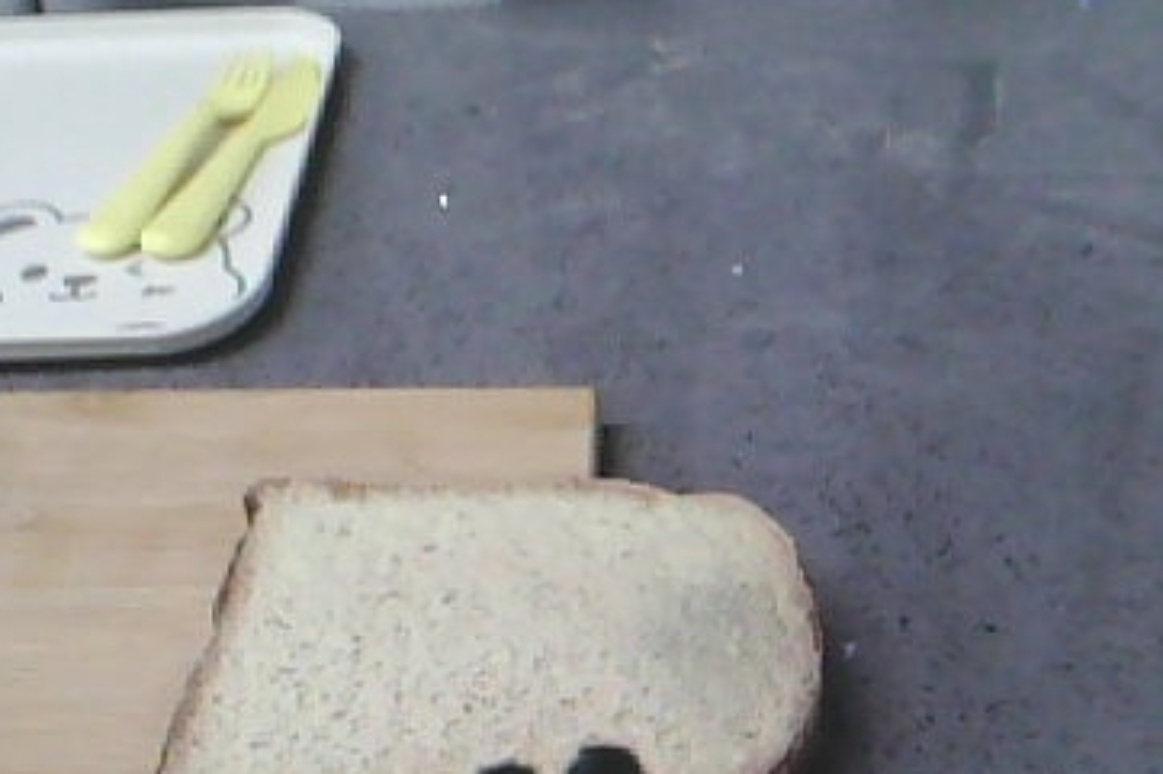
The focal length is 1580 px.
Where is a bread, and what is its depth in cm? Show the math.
Location: (493, 663)
Opposite edges: (189, 681), (822, 674)
Apparent size = √((822 − 189)² + (681 − 674)²) = 633 px
Actual size ≈ 13.8 cm
Depth = focal length × actual size / apparent size = 1580 × 13.8 / 633 = 34.4 cm
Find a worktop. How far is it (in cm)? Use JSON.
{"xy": [1132, 354], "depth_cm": 48.0}
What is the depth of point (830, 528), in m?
0.42
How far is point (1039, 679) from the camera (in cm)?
37.8
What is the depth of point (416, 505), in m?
0.39
